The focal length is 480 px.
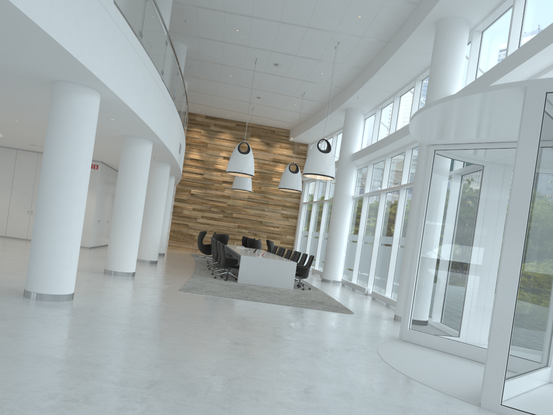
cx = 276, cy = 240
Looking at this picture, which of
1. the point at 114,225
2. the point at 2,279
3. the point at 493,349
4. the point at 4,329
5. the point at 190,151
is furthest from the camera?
the point at 190,151

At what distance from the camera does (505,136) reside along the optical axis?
649cm

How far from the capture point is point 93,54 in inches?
239

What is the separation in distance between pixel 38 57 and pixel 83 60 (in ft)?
1.76

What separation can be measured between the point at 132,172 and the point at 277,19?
5.30m

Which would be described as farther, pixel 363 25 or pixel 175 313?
pixel 363 25

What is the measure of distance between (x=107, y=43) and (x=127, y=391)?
4.84m

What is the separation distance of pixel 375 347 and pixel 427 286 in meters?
1.41

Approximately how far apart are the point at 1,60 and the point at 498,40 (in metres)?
8.34

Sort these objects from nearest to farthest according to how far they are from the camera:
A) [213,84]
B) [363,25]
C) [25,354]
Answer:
[25,354] → [363,25] → [213,84]

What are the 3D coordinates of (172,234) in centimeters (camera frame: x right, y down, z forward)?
(-507, -31, 2325)

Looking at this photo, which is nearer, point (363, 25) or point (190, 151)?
point (363, 25)

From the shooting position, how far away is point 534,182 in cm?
450

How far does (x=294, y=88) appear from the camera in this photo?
17252mm

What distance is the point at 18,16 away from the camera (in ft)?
15.0

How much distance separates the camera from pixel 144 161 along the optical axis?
10651mm

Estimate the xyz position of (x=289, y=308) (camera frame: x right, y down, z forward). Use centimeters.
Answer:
(26, 132, 938)

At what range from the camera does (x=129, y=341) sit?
5.22m

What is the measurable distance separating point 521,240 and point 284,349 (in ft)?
9.55

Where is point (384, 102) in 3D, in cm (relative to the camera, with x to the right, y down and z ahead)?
(346, -442, 1538)

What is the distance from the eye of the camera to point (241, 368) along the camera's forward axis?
481 centimetres

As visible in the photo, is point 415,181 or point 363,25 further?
point 363,25

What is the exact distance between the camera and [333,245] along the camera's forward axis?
660 inches
